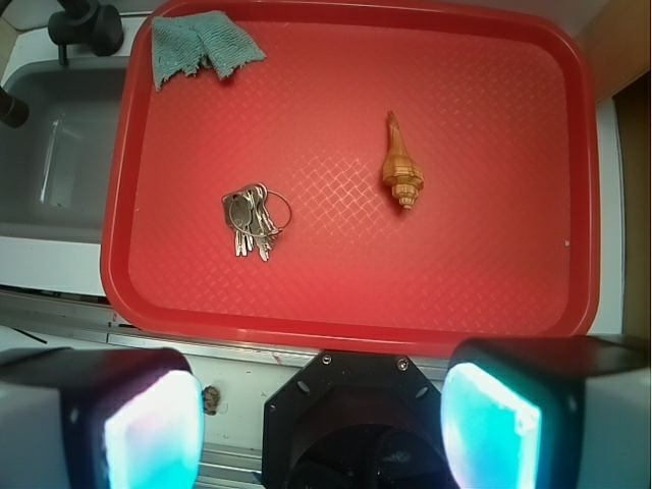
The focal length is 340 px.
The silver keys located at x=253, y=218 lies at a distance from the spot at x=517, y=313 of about 9.4 inches.
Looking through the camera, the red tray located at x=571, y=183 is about 11.3 inches away.
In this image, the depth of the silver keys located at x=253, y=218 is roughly 11.0 inches.
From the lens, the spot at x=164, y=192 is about 11.5 inches away.
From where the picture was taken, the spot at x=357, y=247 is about 11.3 inches away.
